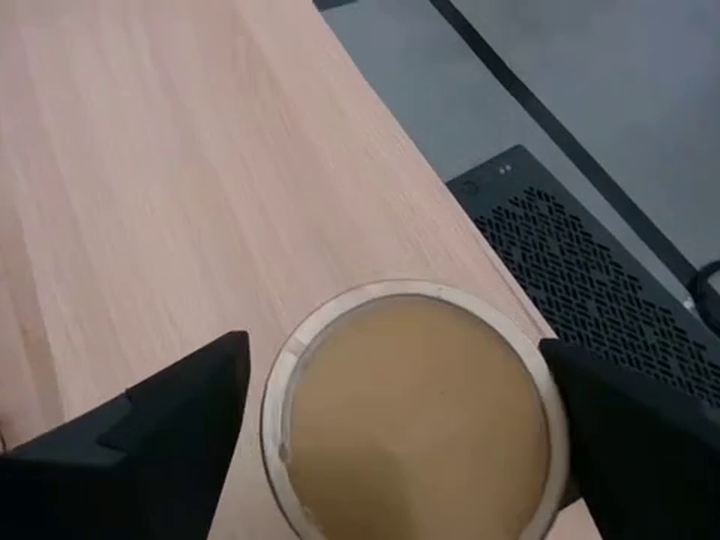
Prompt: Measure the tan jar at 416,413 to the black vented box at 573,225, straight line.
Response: About 63 centimeters

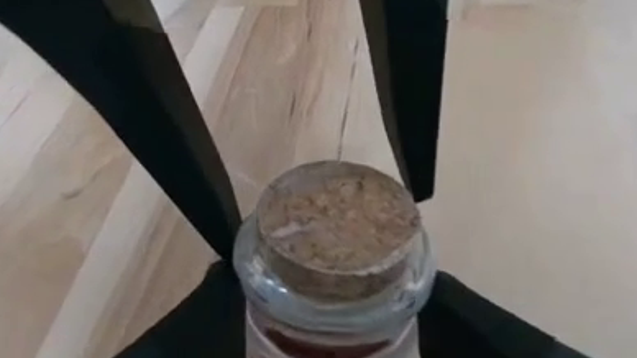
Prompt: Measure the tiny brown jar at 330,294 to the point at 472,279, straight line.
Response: About 8 centimeters

